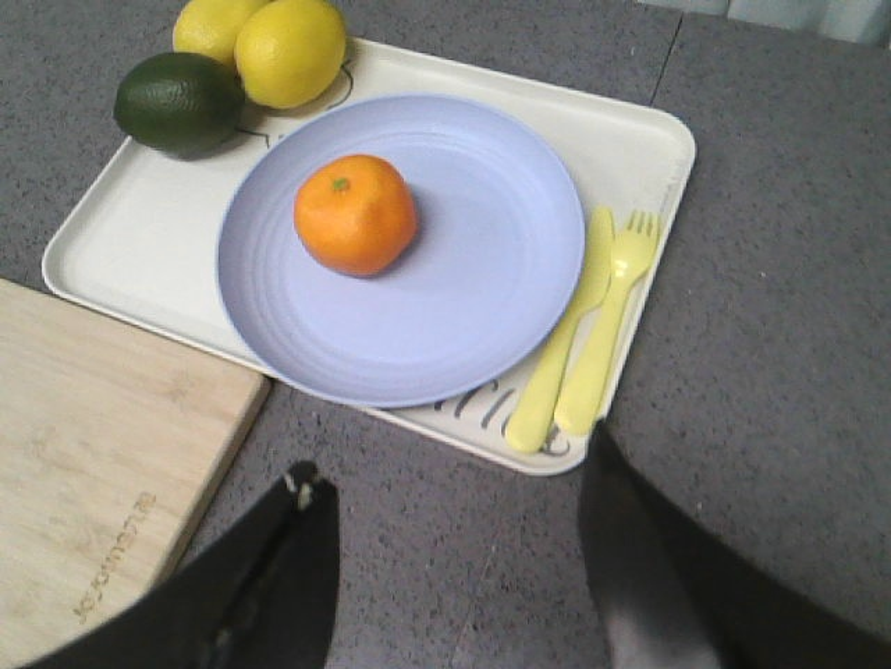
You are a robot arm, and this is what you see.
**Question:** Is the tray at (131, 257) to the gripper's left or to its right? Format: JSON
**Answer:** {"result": "left"}

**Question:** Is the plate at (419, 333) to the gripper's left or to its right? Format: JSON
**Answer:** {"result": "left"}

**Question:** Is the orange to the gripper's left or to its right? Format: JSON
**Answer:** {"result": "left"}

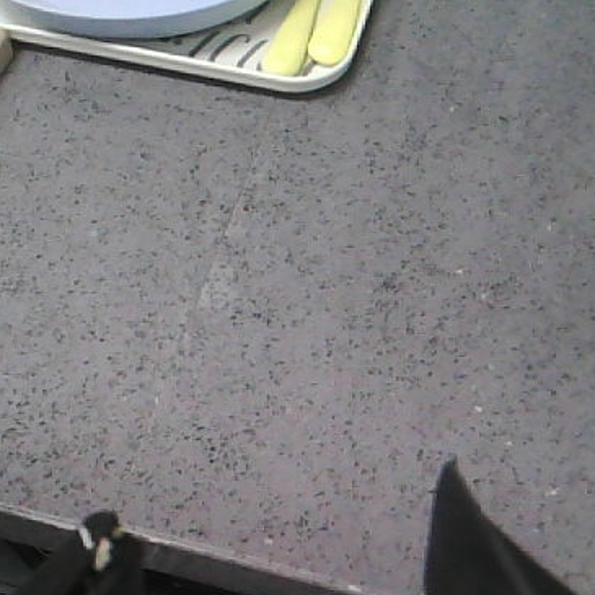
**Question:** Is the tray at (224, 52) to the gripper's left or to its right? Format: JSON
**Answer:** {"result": "left"}

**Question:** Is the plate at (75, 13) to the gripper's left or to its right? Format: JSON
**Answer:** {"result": "left"}

